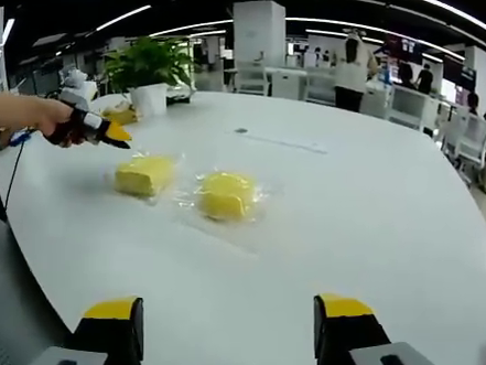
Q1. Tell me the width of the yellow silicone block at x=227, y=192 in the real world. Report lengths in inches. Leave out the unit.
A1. 2.9

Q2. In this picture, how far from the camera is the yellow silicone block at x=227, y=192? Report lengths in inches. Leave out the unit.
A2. 12.6

